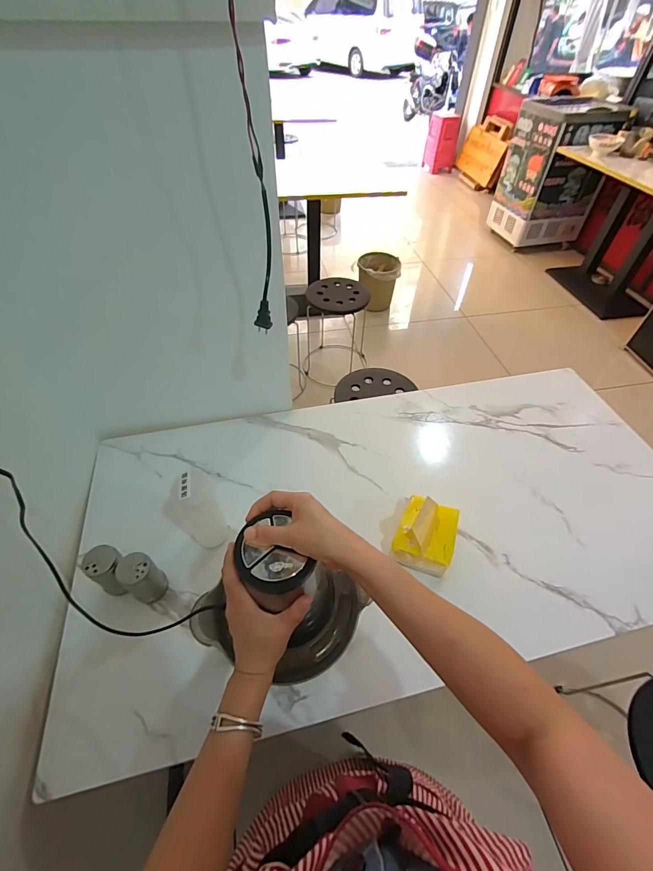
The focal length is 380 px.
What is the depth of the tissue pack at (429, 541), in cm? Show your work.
Endpoints: (434, 500), (408, 567)
True size ≈ 12.5 cm
Size in pixels = √((434 - 408)² + (567 - 500)²) = 72 px
Distance from the camera = focal length × true size / size in pixels = 380 × 12.5 / 72 = 66.0 cm
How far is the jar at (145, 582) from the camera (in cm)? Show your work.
Endpoints: (122, 556), (161, 599)
True size ≈ 9.1 cm
Size in pixels = √((161 - 122)² + (599 - 556)²) = 58 px
Distance from the camera = focal length × true size / size in pixels = 380 × 9.1 / 58 = 59.6 cm
